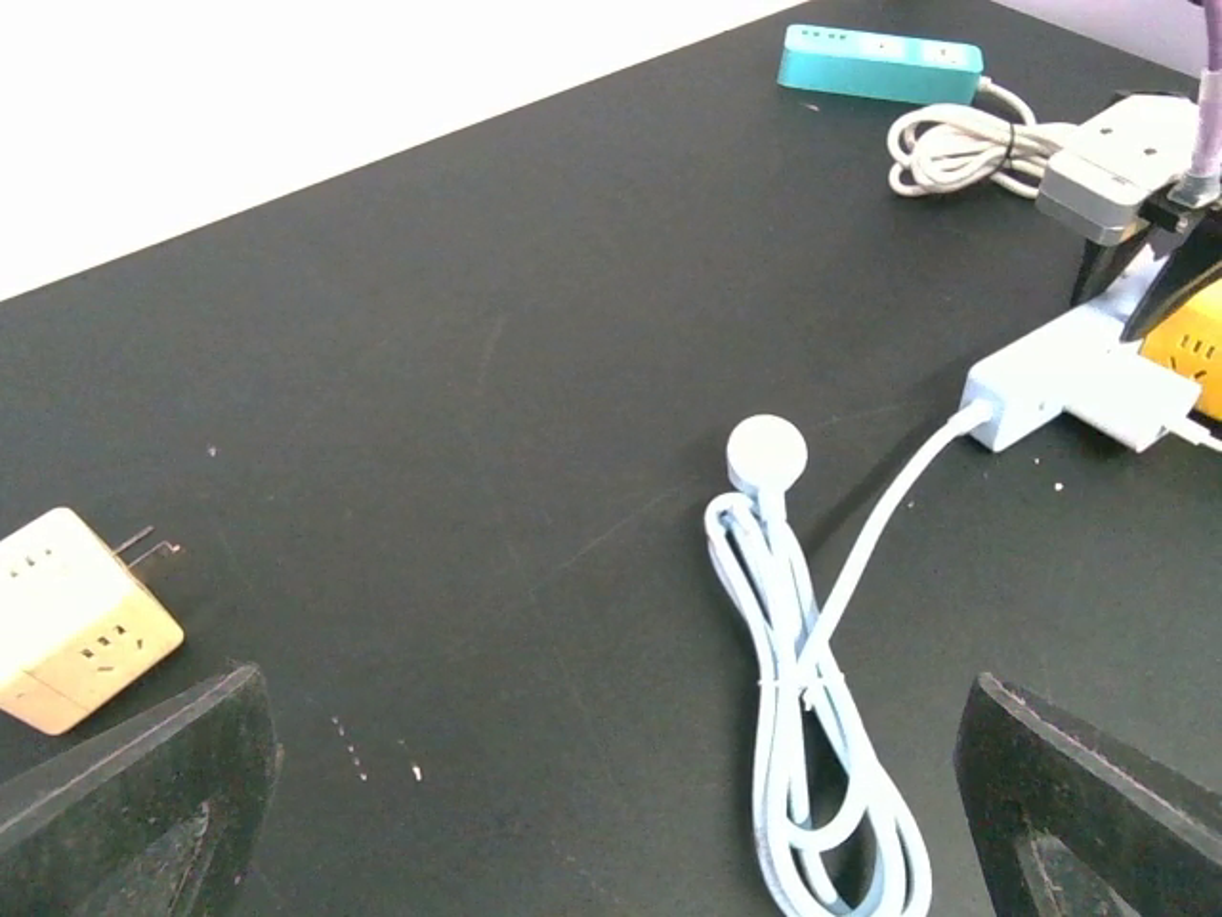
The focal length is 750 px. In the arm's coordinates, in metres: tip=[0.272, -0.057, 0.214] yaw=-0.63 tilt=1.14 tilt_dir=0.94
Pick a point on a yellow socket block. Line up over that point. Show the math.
Yellow socket block: at (86, 629)
Spot straight below the gripper: below the image
Offset right in the image ≈ -0.195 m
Offset up in the image ≈ 0.088 m
Image right, in the arm's axes = (cos(yaw), sin(yaw)) = (cos(-0.63), sin(-0.63)) = (0.808, -0.589)
Image up, in the arm's axes = (-sin(yaw), cos(yaw)) = (0.589, 0.808)
Move = offset right × image right + offset up × image up = -0.195 × (0.808, -0.589) + 0.088 × (0.589, 0.808) = (-0.106, 0.186) m
Target = tip + move = (0.272, -0.057) + (-0.106, 0.186) = (0.166, 0.129) m
Distance to move = √((-0.106)² + 0.186²) = 0.214 m
Already lined up (within 0.02 m)? 0.214 ≥ 0.02, so no
